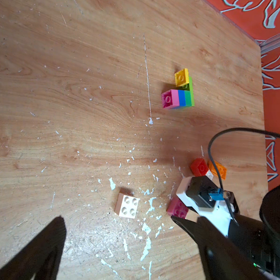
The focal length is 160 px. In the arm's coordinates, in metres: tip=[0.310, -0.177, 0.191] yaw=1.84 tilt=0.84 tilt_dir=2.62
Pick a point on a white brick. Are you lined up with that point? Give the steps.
White brick: at (127, 206)
Going straight down, the gripper lands at: (57, 180)
Gap right in the picture ≈ 0.117 m
Gap up in the picture ≈ -0.054 m
Picture right, in the arm's axes = (cos(yaw), sin(yaw)) = (cos(1.84), sin(1.84)) = (-0.266, 0.964)
Picture up, in the arm's axes = (-sin(yaw), cos(yaw)) = (-0.964, -0.266)
Move = gap right × picture right + gap up × picture up = 0.117 × (-0.266, 0.964) + (-0.054) × (-0.964, -0.266) = (0.021, 0.127) m
New position = tip + move = (0.310, -0.177) + (0.021, 0.127) = (0.331, -0.050) m
Distance to move = √(0.021² + 0.127²) = 0.129 m
Lined up (within 0.02 m)? 0.129 ≥ 0.02, so no
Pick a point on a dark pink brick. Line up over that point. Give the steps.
Dark pink brick: at (178, 208)
Going straight down, the gripper lands at: (57, 180)
Gap right in the picture ≈ 0.228 m
Gap up in the picture ≈ -0.075 m
Picture right, in the arm's axes = (cos(yaw), sin(yaw)) = (cos(1.84), sin(1.84)) = (-0.266, 0.964)
Picture up, in the arm's axes = (-sin(yaw), cos(yaw)) = (-0.964, -0.266)
Move = gap right × picture right + gap up × picture up = 0.228 × (-0.266, 0.964) + (-0.075) × (-0.964, -0.266) = (0.012, 0.240) m
New position = tip + move = (0.310, -0.177) + (0.012, 0.240) = (0.322, 0.063) m
Distance to move = √(0.012² + 0.240²) = 0.240 m
Lined up before moving (within 0.02 m)? 0.240 ≥ 0.02, so no
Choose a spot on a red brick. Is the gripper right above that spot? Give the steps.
Red brick: at (199, 167)
Going straight down, the gripper lands at: (57, 180)
Gap right in the picture ≈ 0.318 m
Gap up in the picture ≈ -0.001 m
Picture right, in the arm's axes = (cos(yaw), sin(yaw)) = (cos(1.84), sin(1.84)) = (-0.266, 0.964)
Picture up, in the arm's axes = (-sin(yaw), cos(yaw)) = (-0.964, -0.266)
Move = gap right × picture right + gap up × picture up = 0.318 × (-0.266, 0.964) + (-0.001) × (-0.964, -0.266) = (-0.084, 0.307) m
New position = tip + move = (0.310, -0.177) + (-0.084, 0.307) = (0.226, 0.130) m
Distance to move = √((-0.084)² + 0.307²) = 0.318 m
Lined up (within 0.02 m)? 0.318 ≥ 0.02, so no
